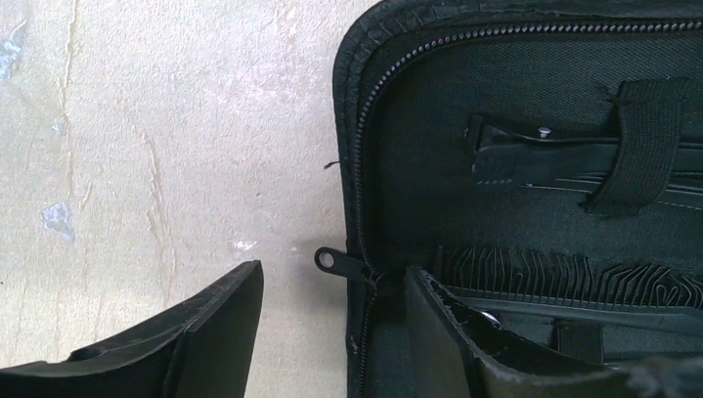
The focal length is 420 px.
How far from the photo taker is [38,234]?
0.625 feet

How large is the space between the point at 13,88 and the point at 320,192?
0.137 m

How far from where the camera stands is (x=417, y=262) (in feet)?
0.504

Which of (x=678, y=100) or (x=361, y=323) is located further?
(x=361, y=323)

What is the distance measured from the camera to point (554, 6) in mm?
122

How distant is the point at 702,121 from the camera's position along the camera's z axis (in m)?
0.124

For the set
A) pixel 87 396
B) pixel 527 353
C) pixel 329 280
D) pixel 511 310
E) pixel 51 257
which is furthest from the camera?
pixel 51 257

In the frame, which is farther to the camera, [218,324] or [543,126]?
[543,126]

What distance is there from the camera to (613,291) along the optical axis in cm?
14.3

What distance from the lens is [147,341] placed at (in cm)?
7.8

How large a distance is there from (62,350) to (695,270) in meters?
0.273

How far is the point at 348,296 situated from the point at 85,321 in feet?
0.428

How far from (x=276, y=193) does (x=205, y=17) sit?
0.069m

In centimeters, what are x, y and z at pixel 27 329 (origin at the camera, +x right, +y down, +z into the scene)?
(-16.1, 6.5, 20.7)

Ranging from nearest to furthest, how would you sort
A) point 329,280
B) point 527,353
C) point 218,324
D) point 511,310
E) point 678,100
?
1. point 527,353
2. point 218,324
3. point 678,100
4. point 511,310
5. point 329,280

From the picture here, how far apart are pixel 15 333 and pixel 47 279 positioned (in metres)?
0.041

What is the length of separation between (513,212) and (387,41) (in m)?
0.070

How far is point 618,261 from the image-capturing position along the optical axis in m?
0.141

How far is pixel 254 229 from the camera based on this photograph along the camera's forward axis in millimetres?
169

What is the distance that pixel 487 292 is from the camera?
14.9 centimetres

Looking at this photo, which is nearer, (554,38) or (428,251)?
(554,38)

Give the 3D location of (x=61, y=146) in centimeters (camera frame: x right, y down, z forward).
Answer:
(-12.3, -2.2, 17.7)

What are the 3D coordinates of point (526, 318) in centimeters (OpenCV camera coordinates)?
(6.3, 4.3, 14.9)
